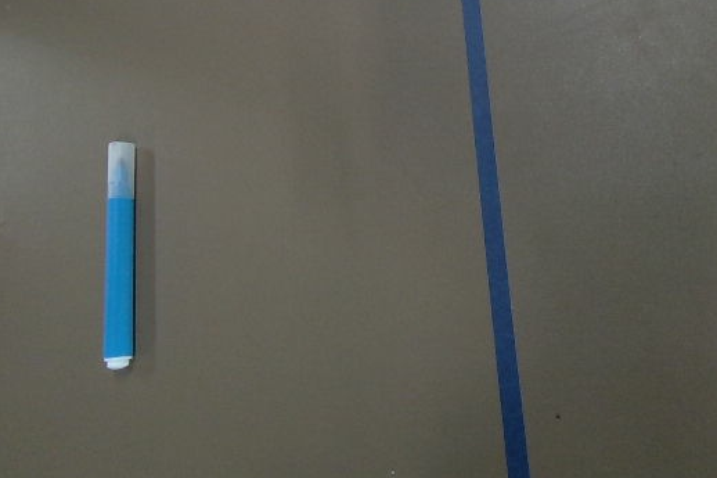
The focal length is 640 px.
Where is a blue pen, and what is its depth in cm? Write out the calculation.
Location: (122, 257)
Edges: (118, 370), (121, 142)
Span in pixels = √((121 − 118)² + (370 − 142)²) = 228 px
Physical span ≈ 13.5 cm
Depth = focal length × physical span / span in pixels = 640 × 13.5 / 228 = 37.9 cm
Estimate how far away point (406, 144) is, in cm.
35.0
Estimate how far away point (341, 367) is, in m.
0.332
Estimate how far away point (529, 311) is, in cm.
31.1
